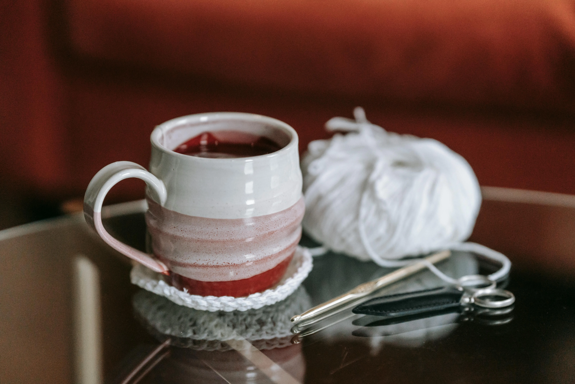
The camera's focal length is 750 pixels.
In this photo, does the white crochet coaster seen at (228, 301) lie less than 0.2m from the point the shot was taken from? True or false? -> false
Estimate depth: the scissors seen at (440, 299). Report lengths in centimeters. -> 42.1cm
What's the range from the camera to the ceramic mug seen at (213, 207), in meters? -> 0.380m
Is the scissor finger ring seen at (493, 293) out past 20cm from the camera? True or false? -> true
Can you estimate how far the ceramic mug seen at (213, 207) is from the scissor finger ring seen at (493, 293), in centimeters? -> 17.5cm
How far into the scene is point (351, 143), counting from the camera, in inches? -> 19.7in
